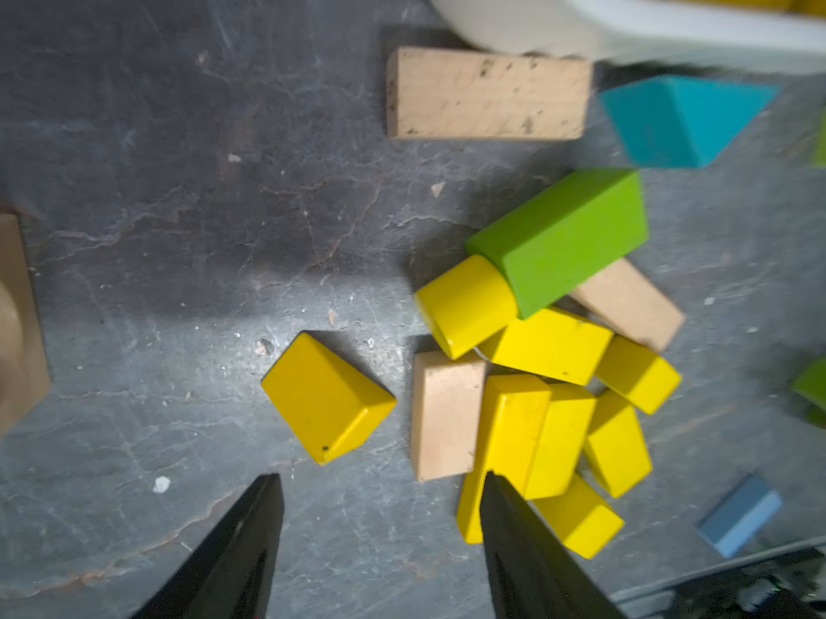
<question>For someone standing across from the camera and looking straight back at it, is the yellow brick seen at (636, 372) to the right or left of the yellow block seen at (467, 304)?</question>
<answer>left</answer>
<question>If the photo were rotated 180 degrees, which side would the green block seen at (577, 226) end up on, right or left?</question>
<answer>left</answer>
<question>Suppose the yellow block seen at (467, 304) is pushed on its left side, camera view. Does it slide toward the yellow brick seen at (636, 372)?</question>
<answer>yes</answer>
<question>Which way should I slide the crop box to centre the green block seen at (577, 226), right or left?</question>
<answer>right</answer>
